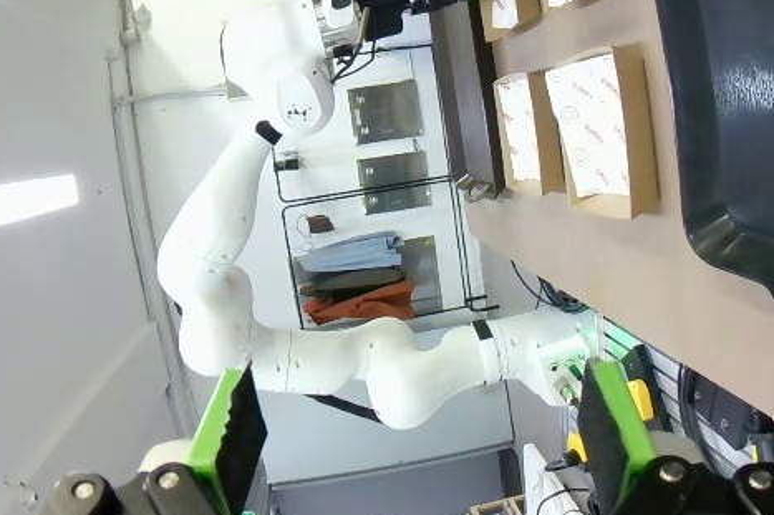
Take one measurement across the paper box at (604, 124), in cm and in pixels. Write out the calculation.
True span ~ 14.4 cm
Edge pixels: (591, 53), (621, 217)
Span in pixels = sqrt((621 - 591)**2 + (217 - 53)**2) = 167 px
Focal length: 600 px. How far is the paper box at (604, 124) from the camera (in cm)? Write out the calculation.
Depth = focal length * true span / span in pixels = 600 * 14.4 / 167 = 51.7 cm
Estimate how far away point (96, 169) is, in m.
3.56
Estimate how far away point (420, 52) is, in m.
4.32
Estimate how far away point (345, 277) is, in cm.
440.6
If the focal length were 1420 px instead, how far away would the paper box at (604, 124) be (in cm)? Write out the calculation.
Depth = focal length * true span / span in pixels = 1420 * 14.4 / 167 = 122.4 cm
